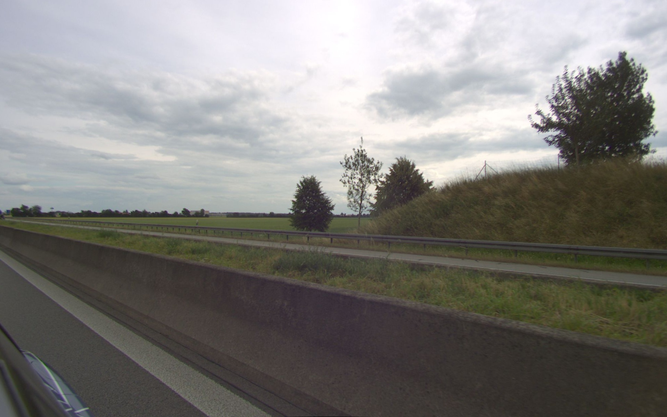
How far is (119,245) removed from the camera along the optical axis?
757 centimetres

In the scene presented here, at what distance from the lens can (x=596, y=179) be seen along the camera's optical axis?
1902cm

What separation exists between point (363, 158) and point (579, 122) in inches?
553

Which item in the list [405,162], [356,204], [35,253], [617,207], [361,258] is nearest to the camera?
[35,253]

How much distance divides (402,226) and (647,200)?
11.9m

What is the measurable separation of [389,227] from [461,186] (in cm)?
582

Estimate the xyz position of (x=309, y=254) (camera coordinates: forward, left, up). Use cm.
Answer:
(1490, 81, -197)

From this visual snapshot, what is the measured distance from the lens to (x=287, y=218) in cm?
3647

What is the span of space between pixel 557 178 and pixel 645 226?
565cm

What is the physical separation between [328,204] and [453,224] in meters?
18.8

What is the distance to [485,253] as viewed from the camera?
14682 mm

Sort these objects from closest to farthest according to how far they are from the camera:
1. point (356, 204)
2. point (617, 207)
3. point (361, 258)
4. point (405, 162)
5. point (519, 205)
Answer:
point (361, 258)
point (617, 207)
point (519, 205)
point (356, 204)
point (405, 162)

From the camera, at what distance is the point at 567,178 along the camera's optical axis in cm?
2011

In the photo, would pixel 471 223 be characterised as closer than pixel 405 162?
Yes

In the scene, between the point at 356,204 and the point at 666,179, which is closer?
the point at 666,179

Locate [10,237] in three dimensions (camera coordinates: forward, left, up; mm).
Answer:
(14811, 13586, -1257)

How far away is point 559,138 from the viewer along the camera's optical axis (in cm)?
1990

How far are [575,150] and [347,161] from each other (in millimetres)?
15907

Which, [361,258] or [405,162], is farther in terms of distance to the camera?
[405,162]

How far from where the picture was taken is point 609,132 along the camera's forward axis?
2257 cm

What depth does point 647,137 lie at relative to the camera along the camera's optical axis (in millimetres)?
20789

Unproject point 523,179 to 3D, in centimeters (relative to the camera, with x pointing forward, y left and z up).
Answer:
(2172, -1223, 172)

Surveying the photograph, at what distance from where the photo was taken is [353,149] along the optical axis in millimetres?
28017
